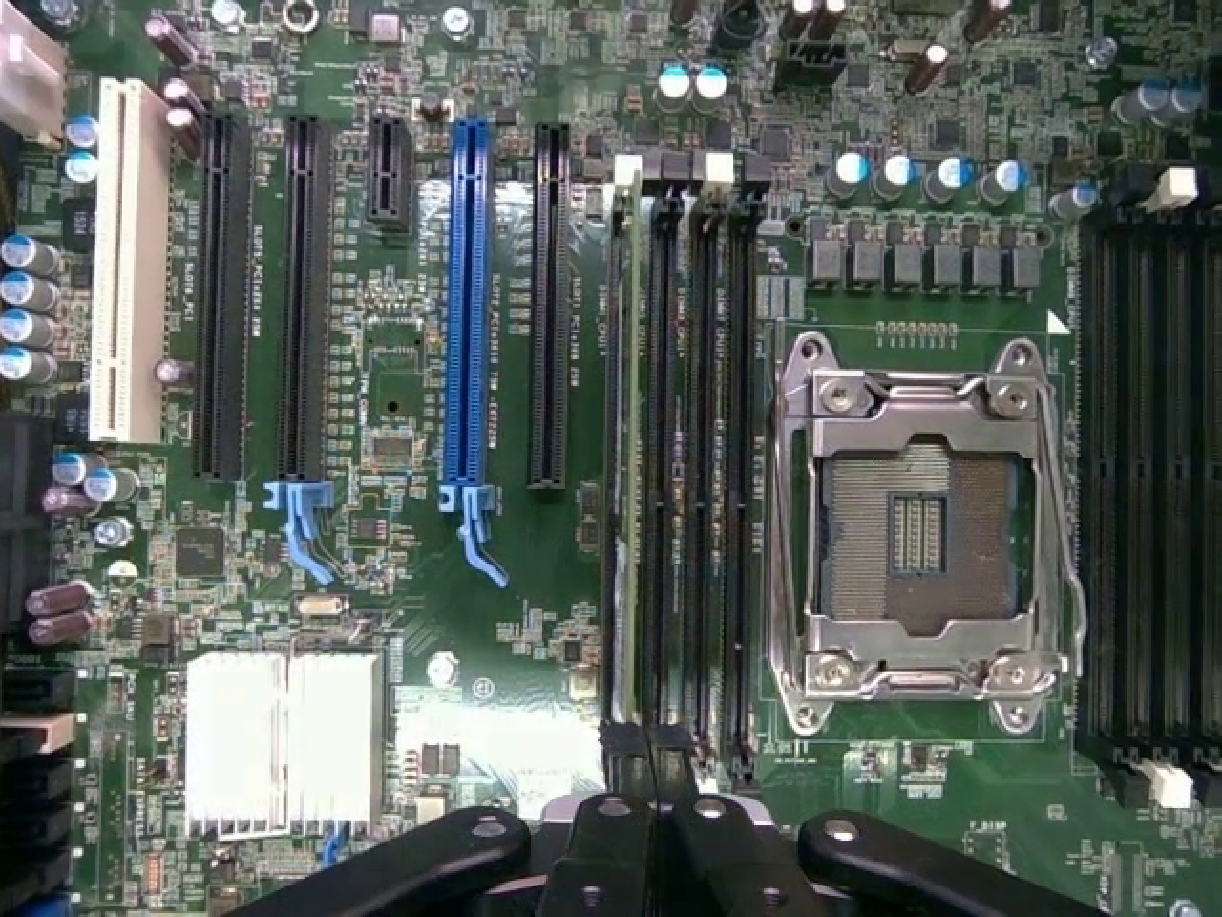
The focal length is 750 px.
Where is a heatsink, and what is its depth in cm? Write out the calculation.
Location: (281, 730)
Opposite edges: (188, 746), (379, 746)
Apparent size = 379 − 188 = 191 px
Actual size ≈ 4.5 cm
Distance from the camera = focal length × actual size ÷ apparent size = 750 × 4.5 ÷ 191 = 17.7 cm
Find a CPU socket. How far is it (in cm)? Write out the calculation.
Location: (923, 581)
Opposite edges: (924, 374), (927, 699)
Apparent size = √((927 − 924)² + (699 − 374)²) = 325 px
Actual size ≈ 8.3 cm
Distance from the camera = focal length × actual size ÷ apparent size = 750 × 8.3 ÷ 325 = 19.2 cm
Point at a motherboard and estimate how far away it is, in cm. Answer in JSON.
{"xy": [506, 381], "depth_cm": 19.3}
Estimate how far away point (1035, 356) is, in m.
0.198
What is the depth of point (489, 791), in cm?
19.1
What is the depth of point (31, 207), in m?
0.189
